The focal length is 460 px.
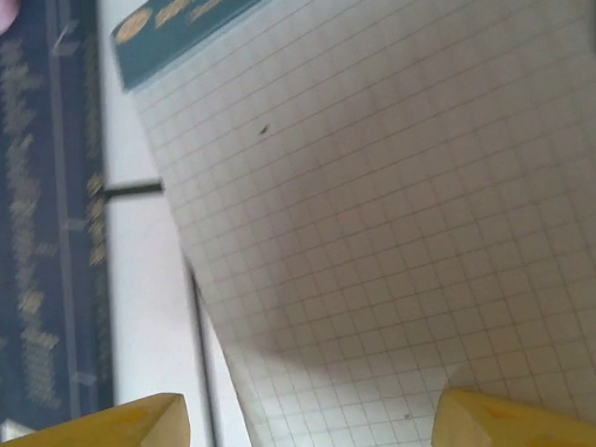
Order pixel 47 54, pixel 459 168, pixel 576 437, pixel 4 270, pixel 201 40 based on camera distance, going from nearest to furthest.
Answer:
pixel 576 437, pixel 459 168, pixel 201 40, pixel 47 54, pixel 4 270

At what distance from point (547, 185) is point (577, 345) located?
0.032 m

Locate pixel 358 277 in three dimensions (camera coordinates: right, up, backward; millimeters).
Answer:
(14, -12, -106)

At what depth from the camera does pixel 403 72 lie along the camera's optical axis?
97 millimetres

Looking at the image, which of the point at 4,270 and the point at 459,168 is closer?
the point at 459,168

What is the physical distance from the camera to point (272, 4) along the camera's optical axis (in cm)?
10.8

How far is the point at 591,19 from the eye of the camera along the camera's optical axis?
8.3cm

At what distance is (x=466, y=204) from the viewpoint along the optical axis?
94mm

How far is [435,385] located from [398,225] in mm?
36

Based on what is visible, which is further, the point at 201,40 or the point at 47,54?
the point at 47,54

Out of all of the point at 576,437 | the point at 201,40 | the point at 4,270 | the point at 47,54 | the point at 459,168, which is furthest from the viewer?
the point at 4,270

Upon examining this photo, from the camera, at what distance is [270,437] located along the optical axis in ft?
0.404

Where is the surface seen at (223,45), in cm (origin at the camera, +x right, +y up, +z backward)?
(-1.8, 4.3, -11.4)

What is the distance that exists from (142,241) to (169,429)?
0.068 metres

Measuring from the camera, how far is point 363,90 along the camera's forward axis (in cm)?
10.1

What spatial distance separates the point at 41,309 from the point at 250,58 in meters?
0.106

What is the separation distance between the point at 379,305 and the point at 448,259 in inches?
0.74

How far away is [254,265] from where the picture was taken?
0.390ft

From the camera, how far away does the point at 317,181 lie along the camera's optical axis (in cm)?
10.8

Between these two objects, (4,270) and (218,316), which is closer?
(218,316)

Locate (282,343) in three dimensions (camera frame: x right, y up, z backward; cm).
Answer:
(-0.4, -3.1, -11.8)

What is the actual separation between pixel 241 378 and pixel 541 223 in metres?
0.084

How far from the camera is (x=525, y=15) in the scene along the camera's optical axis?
0.087m
